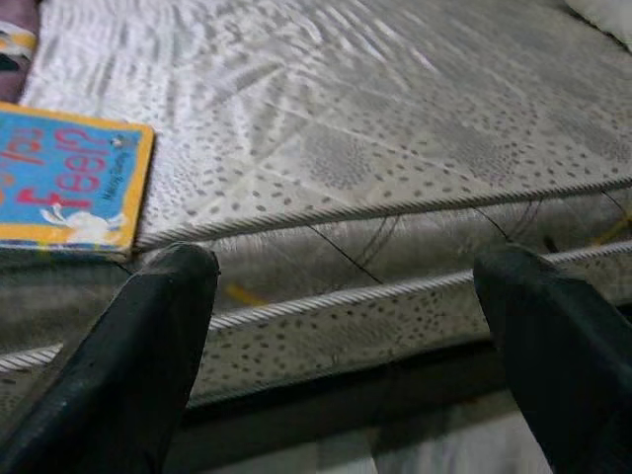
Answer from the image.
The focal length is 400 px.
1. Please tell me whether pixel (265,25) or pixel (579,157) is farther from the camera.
pixel (265,25)
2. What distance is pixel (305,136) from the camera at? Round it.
roughly 39 cm
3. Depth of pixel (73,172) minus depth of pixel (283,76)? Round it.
roughly -18 cm
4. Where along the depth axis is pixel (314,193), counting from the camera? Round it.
roughly 33 cm
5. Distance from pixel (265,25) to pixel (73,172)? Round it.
roughly 41 cm
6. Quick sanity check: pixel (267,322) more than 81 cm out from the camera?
nope
